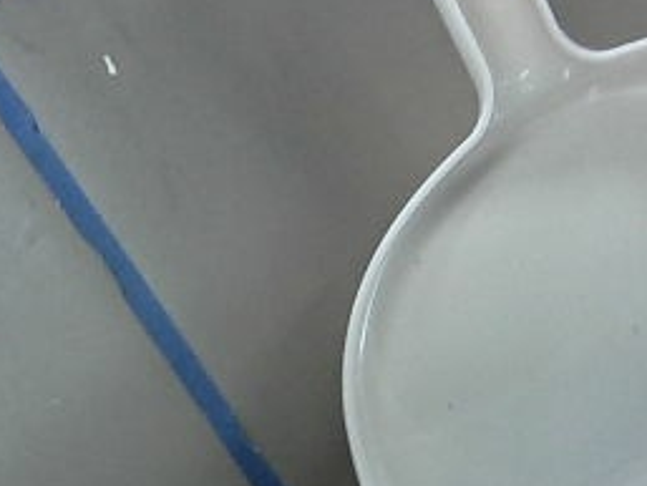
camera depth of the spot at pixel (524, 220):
432 mm
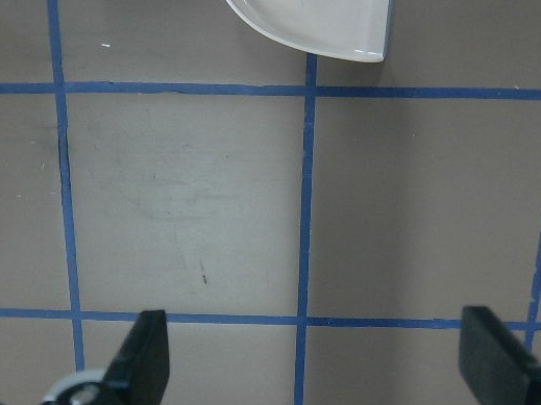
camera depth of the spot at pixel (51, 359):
536 mm
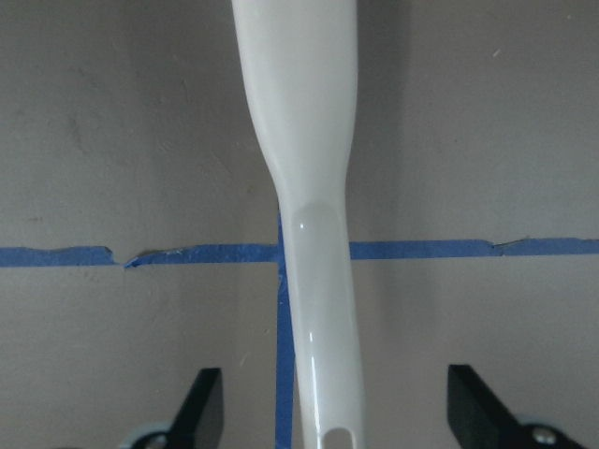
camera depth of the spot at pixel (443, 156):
208 mm
